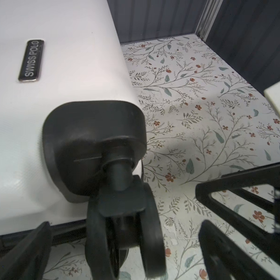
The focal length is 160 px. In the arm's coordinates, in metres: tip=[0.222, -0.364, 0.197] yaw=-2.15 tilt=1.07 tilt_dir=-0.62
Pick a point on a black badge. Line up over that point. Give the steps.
Black badge: pixel (30, 61)
Going straight down, the gripper lands at: (123, 231)
Gap right in the image: about -0.077 m
Gap up in the image: about 0.111 m
Image right, in the arm's axes = (cos(yaw), sin(yaw)) = (cos(-2.15), sin(-2.15)) = (-0.547, -0.837)
Image up, in the arm's axes = (-sin(yaw), cos(yaw)) = (0.837, -0.547)
Move = gap right * image right + gap up * image up = -0.077 * (-0.547, -0.837) + 0.111 * (0.837, -0.547) = (0.135, 0.004) m
Goal = tip + move = (0.222, -0.364) + (0.135, 0.004) = (0.357, -0.360) m
Distance to move = sqrt(0.135^2 + 0.004^2) = 0.135 m
Lined up before moving (within 0.02 m)? 0.135 >= 0.02, so no
